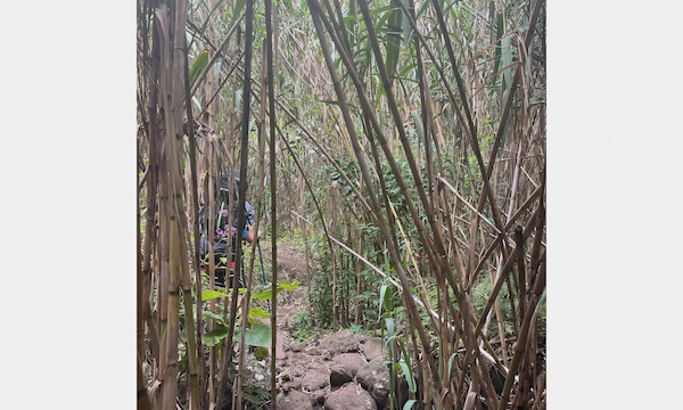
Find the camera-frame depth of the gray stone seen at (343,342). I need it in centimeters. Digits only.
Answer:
294.3
